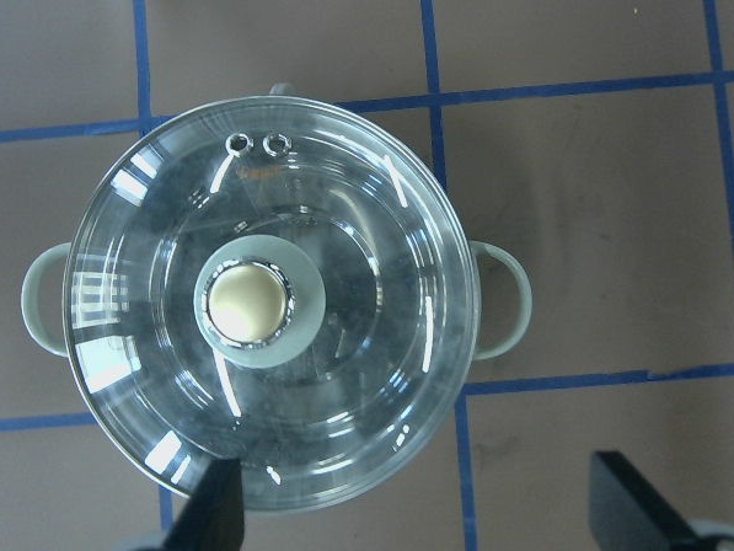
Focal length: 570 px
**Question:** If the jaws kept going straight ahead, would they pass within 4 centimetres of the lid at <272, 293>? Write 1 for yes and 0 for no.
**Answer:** 0

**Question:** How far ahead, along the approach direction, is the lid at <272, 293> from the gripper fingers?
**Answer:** Only counting the approach direction, the lid at <272, 293> is forward of the fingertip plane by 116 millimetres.

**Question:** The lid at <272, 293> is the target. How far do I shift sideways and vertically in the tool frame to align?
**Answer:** In the end effector's frame, pointing the fingers straight at the lid at <272, 293> calls for a shift of 59 millimetres left and 30 millimetres up.

